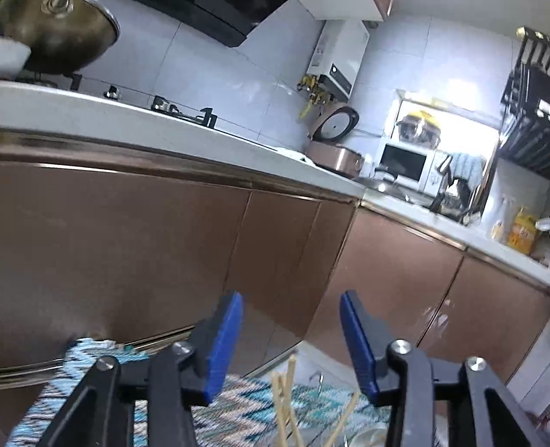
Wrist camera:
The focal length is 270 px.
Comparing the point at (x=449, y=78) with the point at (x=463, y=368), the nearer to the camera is the point at (x=463, y=368).
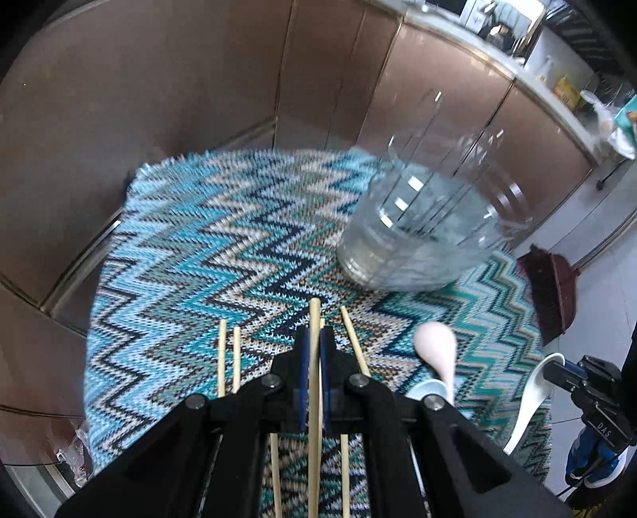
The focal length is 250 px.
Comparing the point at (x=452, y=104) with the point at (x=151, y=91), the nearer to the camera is the point at (x=151, y=91).
